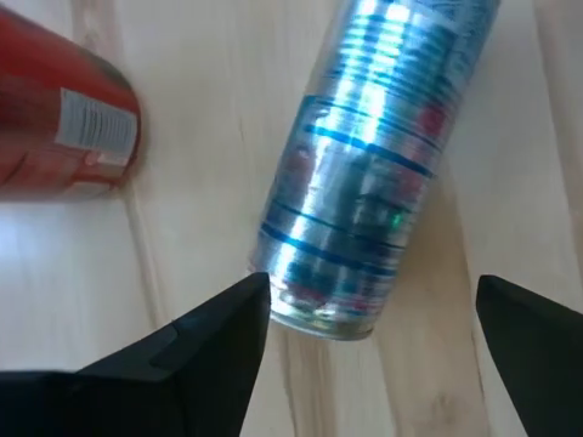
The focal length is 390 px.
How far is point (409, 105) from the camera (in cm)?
11.6
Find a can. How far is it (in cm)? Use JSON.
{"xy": [45, 109], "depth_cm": 11.8}
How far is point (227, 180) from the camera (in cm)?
17.2
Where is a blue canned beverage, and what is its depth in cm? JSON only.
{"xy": [403, 44], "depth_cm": 11.4}
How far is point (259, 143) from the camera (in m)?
0.170
